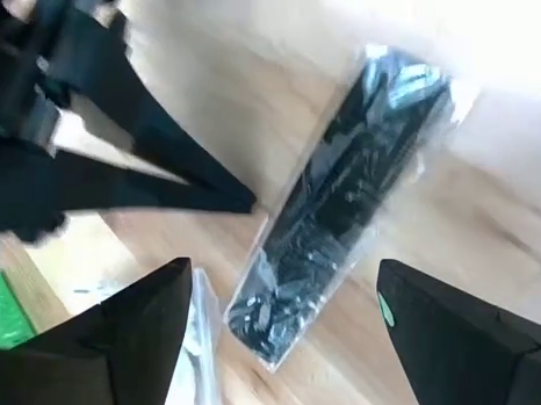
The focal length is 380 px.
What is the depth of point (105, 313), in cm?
7.0
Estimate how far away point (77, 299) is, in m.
0.258
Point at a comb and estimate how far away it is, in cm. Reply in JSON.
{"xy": [344, 197], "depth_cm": 13.4}
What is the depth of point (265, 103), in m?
0.147
